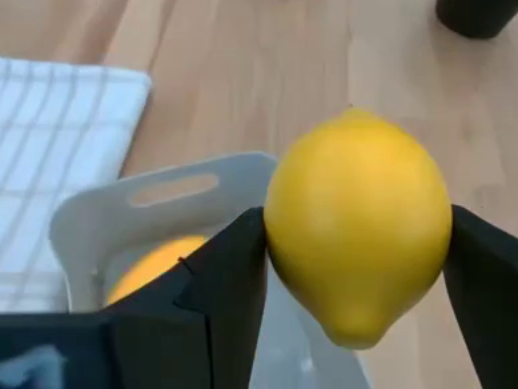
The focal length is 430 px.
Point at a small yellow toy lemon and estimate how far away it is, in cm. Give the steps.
Position in the image: (356, 211)
Opposite edges: (286, 153), (424, 291)
Span in pixels = √((424 - 286)² + (291 - 153)²) = 195 px
Actual span ≈ 4.0 cm
Depth = focal length × actual span / span in pixels = 430 × 4.0 / 195 = 8.8 cm
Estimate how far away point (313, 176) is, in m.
0.09
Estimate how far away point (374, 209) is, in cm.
8.1
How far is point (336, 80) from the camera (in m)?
0.43
